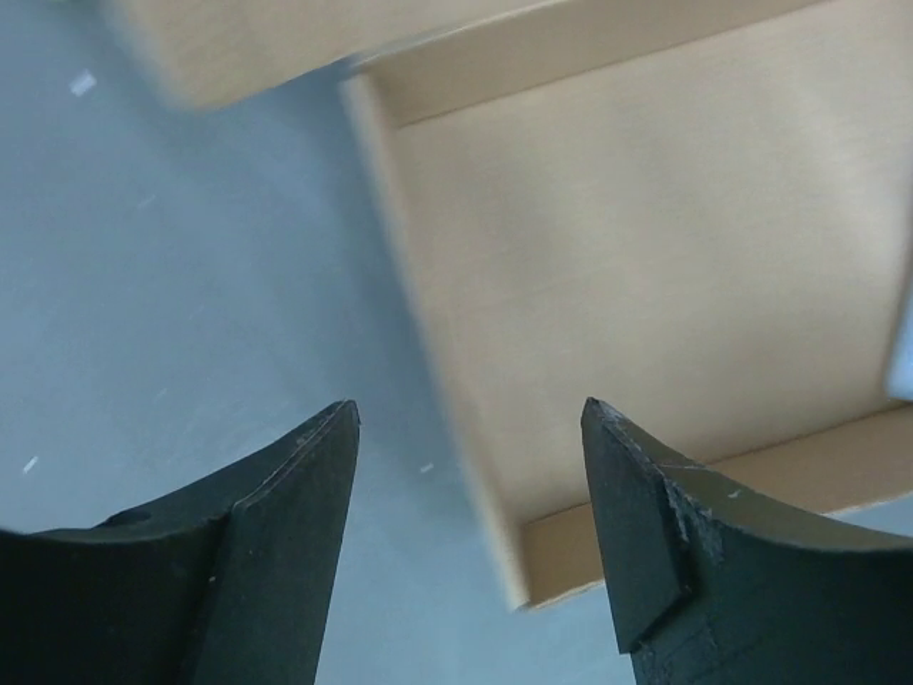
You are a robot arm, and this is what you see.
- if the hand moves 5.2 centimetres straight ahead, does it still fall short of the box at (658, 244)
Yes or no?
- Yes.
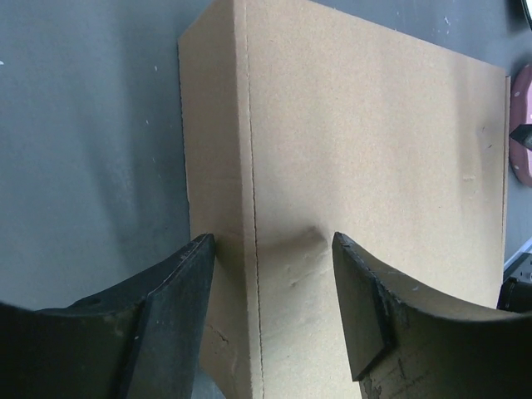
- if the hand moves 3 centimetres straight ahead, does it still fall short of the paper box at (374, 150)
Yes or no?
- Yes.
